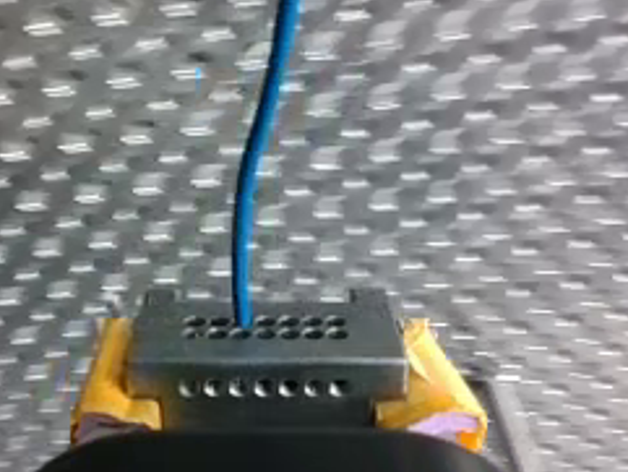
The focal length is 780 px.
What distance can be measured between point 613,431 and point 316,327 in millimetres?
287

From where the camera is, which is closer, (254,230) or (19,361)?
(254,230)

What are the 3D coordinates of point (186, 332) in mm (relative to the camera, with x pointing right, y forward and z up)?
(-20, 120, -15)

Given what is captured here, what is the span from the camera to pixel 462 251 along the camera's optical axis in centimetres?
29.4

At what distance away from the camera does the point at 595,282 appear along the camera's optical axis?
1.016 feet

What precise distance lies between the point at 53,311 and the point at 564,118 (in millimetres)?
193

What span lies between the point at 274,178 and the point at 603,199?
0.117 metres

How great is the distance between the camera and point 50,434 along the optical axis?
1.080 feet

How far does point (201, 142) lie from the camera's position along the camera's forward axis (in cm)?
25.5

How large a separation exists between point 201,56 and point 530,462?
190mm

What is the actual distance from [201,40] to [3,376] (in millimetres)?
164

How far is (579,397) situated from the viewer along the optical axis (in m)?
0.349

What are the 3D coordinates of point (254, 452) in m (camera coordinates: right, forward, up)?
(-0.006, 0.083, -0.023)

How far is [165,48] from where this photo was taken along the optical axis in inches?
9.23

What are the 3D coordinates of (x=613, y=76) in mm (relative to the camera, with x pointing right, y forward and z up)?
(94, 257, 50)

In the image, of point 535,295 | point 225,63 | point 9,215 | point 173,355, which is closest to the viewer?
point 173,355

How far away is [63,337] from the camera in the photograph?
0.298m

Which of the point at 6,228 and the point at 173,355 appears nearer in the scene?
the point at 173,355

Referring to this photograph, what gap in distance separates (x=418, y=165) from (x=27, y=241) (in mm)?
139

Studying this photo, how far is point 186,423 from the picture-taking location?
11.7 centimetres

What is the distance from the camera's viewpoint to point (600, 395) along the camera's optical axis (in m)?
0.350

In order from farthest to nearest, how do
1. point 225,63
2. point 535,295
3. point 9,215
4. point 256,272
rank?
point 535,295
point 256,272
point 9,215
point 225,63

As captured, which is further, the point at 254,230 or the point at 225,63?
the point at 254,230
